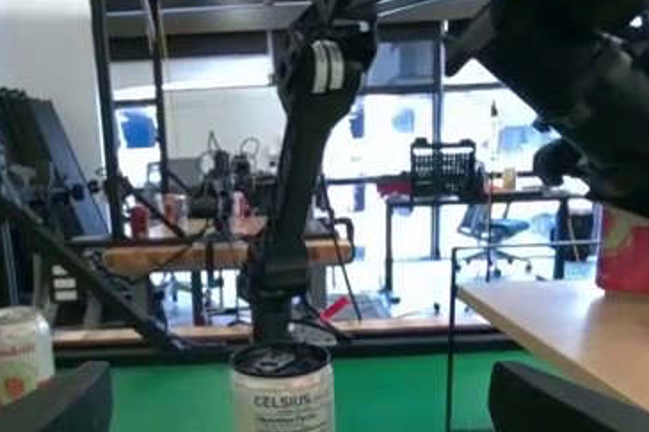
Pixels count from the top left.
Question: Which arrow key, right or left, moves a cursor on this image from the tall white can at (281, 370) toward the red-and-white can at (640, 240)?
Answer: right

Question: If the image is covered over from the top downward, is the red-and-white can at (640, 240) hidden before the tall white can at (281, 370)?
Answer: yes

Question: Viewing this image upside down (turned, not mirrored), which side of the tall white can at (281, 370) is the red-and-white can at (640, 240) on, left or right?
Answer: left

Question: With y measured upward from the image's bottom edge, which of the red-and-white can at (640, 240) or the tall white can at (281, 370) comes first when sorting by y ascending?
Answer: the tall white can

Question: If a function returns true when its first argument is nearer the camera, does `check(the tall white can at (281, 370), the red-and-white can at (640, 240))` return true?
Answer: yes

